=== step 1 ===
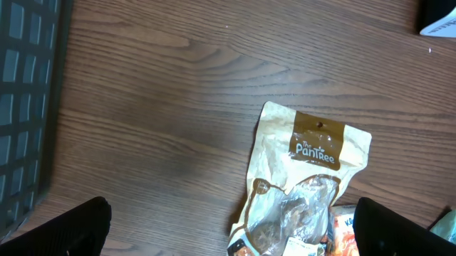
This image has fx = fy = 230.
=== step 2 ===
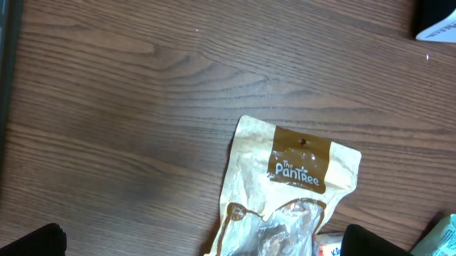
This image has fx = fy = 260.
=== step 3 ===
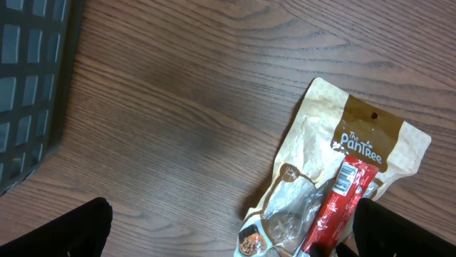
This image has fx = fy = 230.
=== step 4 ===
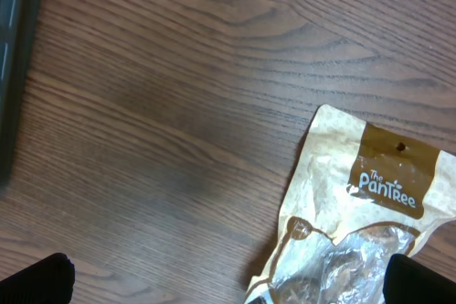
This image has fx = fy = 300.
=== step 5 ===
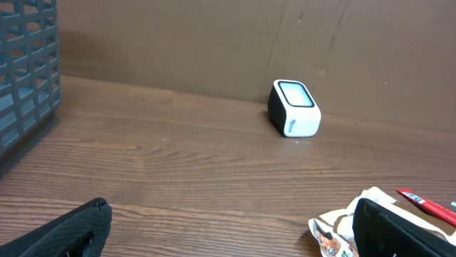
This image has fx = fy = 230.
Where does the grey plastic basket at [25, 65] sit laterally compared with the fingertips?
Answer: Left by 249 millimetres.
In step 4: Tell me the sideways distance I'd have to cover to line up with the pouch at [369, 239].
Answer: Right by 127 millimetres.
